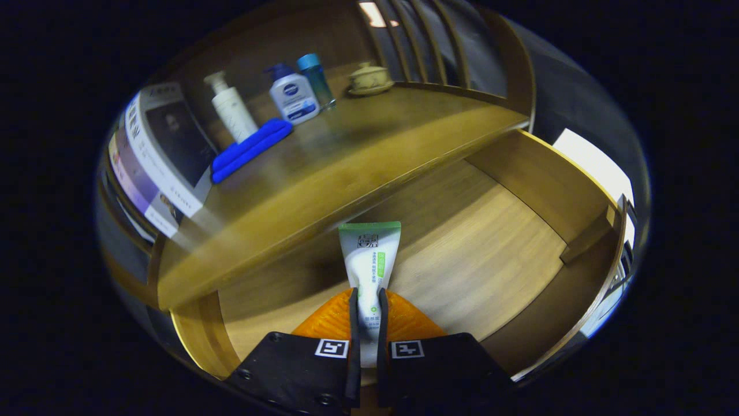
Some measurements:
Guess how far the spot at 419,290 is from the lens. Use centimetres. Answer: 17.1cm
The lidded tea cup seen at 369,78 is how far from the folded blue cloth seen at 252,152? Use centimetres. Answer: 23.1cm
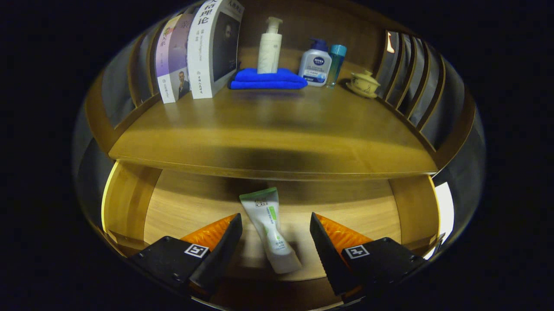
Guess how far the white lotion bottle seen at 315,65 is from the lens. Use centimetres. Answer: 20.6cm
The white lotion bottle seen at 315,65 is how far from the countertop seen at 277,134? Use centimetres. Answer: 20.4cm
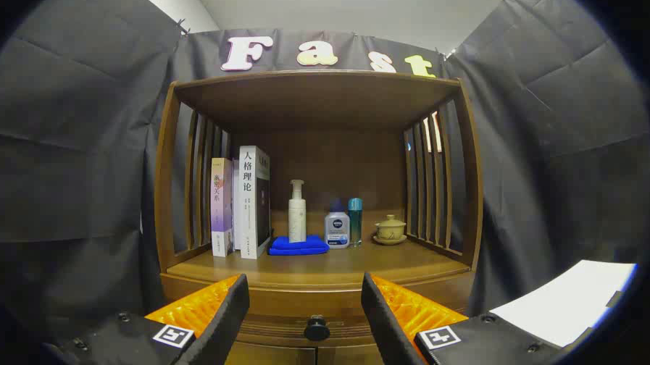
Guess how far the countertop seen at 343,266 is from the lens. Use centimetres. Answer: 41.7cm
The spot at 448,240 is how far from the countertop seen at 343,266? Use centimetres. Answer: 22.4cm
